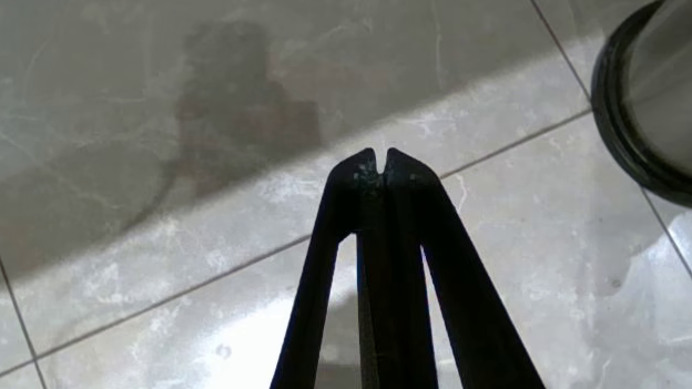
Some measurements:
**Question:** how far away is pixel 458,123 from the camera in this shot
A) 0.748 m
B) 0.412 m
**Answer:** A) 0.748 m

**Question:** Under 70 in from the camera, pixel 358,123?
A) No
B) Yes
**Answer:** B) Yes

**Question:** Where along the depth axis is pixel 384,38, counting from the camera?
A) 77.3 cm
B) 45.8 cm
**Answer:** A) 77.3 cm

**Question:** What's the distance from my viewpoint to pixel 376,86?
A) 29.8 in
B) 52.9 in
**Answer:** A) 29.8 in

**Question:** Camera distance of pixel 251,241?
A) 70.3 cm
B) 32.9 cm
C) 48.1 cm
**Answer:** A) 70.3 cm

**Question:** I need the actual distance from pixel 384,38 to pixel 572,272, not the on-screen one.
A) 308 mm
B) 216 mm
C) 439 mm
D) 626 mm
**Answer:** A) 308 mm

